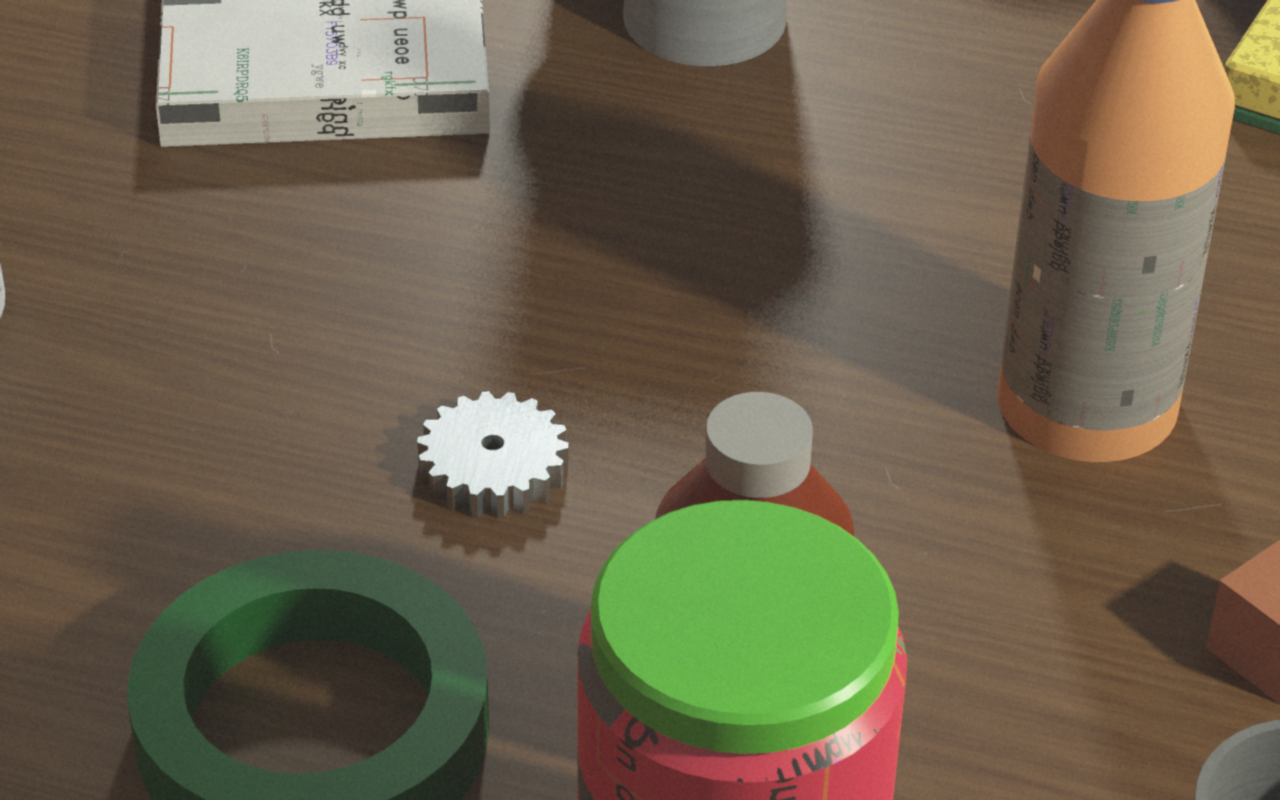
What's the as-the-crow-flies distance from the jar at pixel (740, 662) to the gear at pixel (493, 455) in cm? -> 26 cm
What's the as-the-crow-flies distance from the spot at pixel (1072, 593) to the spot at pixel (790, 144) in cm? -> 25 cm
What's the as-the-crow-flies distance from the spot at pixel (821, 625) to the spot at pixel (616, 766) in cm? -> 7 cm
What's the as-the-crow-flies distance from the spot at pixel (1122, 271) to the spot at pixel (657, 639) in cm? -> 27 cm
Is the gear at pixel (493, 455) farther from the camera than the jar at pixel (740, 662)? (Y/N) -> Y
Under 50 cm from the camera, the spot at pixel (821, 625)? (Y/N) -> N
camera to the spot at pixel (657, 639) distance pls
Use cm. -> 78 cm
